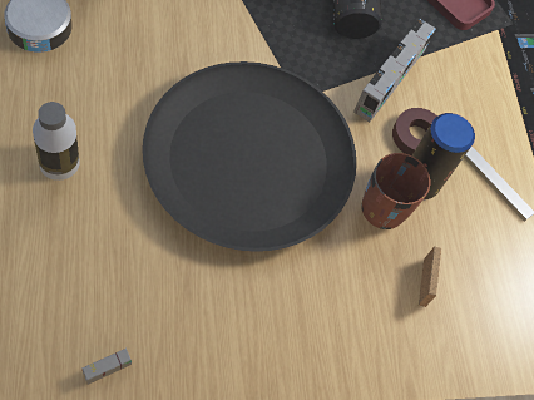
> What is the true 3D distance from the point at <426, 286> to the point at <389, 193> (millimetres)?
134
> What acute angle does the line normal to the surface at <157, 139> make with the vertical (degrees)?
32
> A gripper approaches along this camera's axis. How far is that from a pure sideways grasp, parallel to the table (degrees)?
63
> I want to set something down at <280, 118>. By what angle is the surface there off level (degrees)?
0
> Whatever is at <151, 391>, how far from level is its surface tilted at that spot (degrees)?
0
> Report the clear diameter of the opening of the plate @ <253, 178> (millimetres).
260
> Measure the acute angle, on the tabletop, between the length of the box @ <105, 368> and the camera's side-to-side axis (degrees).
27
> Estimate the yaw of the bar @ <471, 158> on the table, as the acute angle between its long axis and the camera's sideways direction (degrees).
52
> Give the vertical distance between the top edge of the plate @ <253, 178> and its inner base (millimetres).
20
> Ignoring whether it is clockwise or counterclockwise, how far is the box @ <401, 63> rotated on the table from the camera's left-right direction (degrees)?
55
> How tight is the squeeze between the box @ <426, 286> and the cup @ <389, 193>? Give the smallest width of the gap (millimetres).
47
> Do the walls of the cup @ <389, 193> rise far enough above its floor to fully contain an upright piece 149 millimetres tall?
No
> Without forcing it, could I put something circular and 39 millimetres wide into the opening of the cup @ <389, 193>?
Yes
